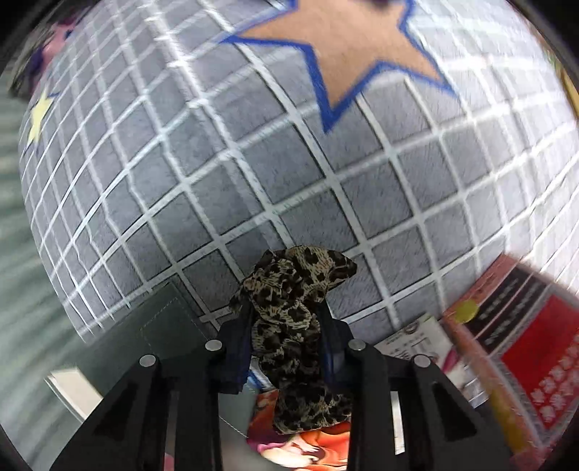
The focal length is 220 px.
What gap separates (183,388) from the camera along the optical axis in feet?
0.165

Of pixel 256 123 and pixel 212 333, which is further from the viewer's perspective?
pixel 212 333

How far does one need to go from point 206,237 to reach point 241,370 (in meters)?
0.078

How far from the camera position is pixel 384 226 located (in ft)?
0.357

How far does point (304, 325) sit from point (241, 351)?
28 millimetres

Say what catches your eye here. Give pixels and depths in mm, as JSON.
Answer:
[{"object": "grey checked tablecloth", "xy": [235, 180], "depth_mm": 111}, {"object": "leopard-print cloth", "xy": [300, 269], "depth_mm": 105}]

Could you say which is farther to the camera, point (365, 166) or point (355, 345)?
point (365, 166)

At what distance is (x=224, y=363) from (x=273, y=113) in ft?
0.376

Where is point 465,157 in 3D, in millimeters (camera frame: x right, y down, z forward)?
(108, -54, 91)

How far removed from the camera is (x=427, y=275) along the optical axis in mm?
113

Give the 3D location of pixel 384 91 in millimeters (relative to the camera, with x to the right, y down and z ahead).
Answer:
(54, -84, 89)

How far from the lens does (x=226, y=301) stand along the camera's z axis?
0.130 meters

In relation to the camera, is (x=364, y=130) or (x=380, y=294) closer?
(x=364, y=130)

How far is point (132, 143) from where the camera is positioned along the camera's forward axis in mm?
109

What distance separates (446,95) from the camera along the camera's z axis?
3.24 inches

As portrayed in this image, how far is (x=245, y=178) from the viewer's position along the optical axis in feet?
0.360

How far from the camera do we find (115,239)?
0.129m
